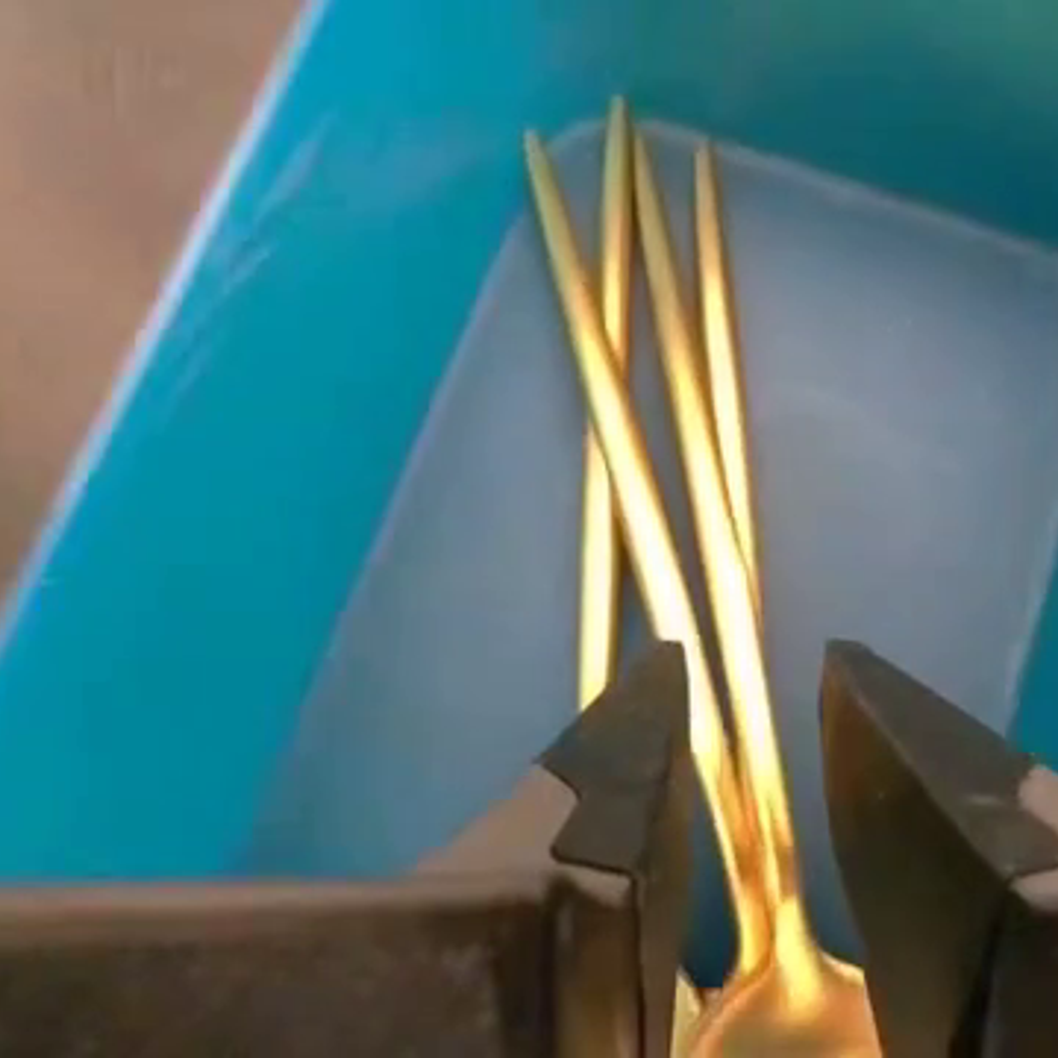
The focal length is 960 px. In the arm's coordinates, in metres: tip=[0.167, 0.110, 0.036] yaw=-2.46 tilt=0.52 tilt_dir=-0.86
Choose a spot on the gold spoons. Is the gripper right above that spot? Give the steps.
Gold spoons: at (692, 442)
Going straight down, the gripper lands at: (745, 690)
Error right in the picture ~ -0.008 m
Error up in the picture ~ 0.040 m
Picture right, in the arm's axes = (cos(yaw), sin(yaw)) = (cos(-2.46), sin(-2.46)) = (-0.777, -0.630)
Picture up, in the arm's axes = (-sin(yaw), cos(yaw)) = (0.630, -0.777)
Move = error right * picture right + error up * picture up = -0.008 * (-0.777, -0.630) + 0.040 * (0.630, -0.777) = (0.031, -0.026) m
New position = tip + move = (0.167, 0.110) + (0.031, -0.026) = (0.198, 0.084) m
Length of the move = sqrt(0.031**2 + (-0.026)**2) = 0.040 m
Lined up (within 0.02 m)? 0.040 >= 0.02, so no
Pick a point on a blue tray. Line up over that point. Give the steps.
Blue tray: at (180, 589)
Going straight down, the gripper lands at: (745, 690)
Error right in the picture ~ -0.072 m
Error up in the picture ~ 0.012 m
Picture right, in the arm's axes = (cos(yaw), sin(yaw)) = (cos(-2.46), sin(-2.46)) = (-0.777, -0.630)
Picture up, in the arm's axes = (-sin(yaw), cos(yaw)) = (0.630, -0.777)
Move = error right * picture right + error up * picture up = -0.072 * (-0.777, -0.630) + 0.012 * (0.630, -0.777) = (0.064, 0.036) m
New position = tip + move = (0.167, 0.110) + (0.064, 0.036) = (0.231, 0.146) m
Length of the move = sqrt(0.064**2 + 0.036**2) = 0.073 m
Lined up before moving (within 0.02 m)? 0.073 >= 0.02, so no
